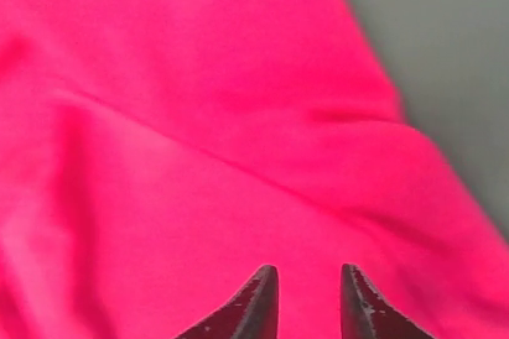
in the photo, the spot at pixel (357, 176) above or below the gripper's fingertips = above
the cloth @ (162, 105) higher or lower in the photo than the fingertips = higher
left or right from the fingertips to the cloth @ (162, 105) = left
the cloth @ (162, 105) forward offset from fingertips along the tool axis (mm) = 77
